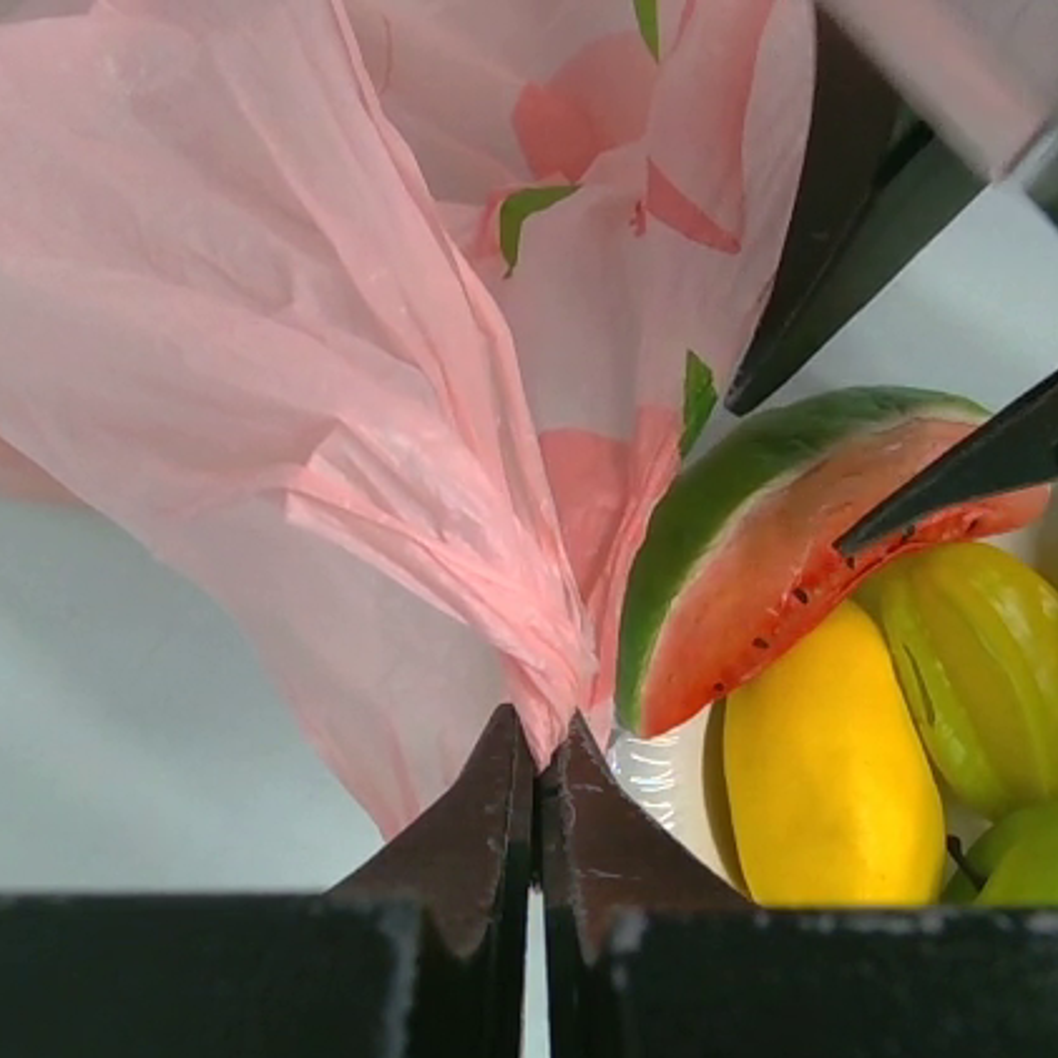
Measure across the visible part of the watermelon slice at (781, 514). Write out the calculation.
Real size: about 5.6 cm
Edges: (734, 431), (834, 605)
Apparent size = sqrt((834 - 734)^2 + (605 - 431)^2) = 201 px
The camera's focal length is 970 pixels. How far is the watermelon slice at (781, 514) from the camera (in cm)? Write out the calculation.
Distance = focal length * real size / apparent size = 970 * 5.6 / 201 = 27.0 cm
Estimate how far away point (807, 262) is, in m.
0.19
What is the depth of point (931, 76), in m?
0.14
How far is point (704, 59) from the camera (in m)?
0.22
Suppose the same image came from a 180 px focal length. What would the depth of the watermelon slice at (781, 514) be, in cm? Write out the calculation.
Distance = focal length * real size / apparent size = 180 * 5.6 / 201 = 5.0 cm
